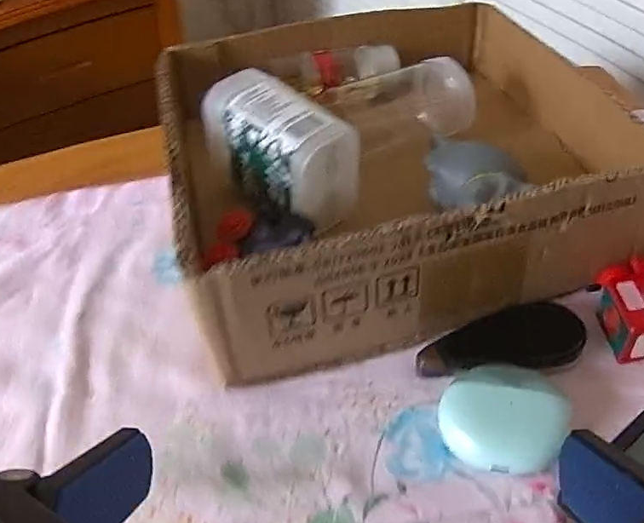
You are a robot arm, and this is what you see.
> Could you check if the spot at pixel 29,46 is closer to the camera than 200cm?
Yes.
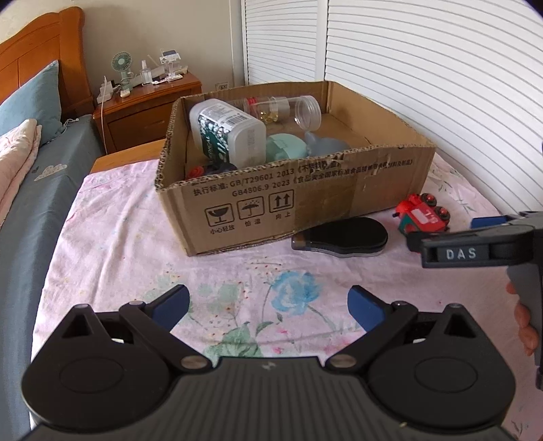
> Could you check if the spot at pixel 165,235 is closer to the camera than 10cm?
No.
